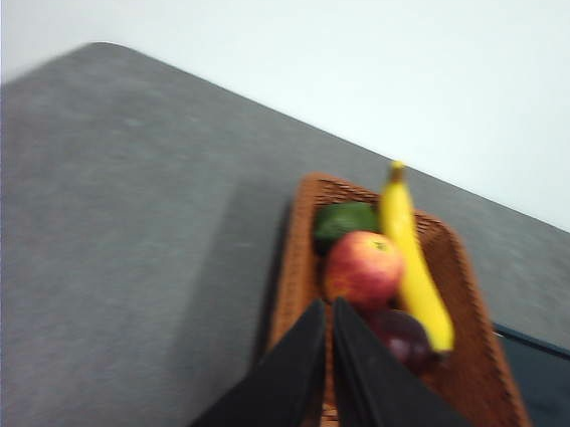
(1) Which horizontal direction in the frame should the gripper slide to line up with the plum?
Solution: right
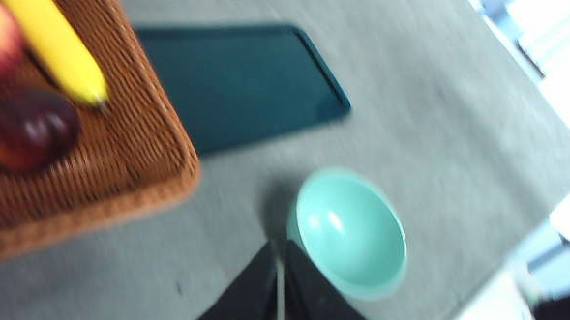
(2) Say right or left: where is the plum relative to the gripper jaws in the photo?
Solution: left
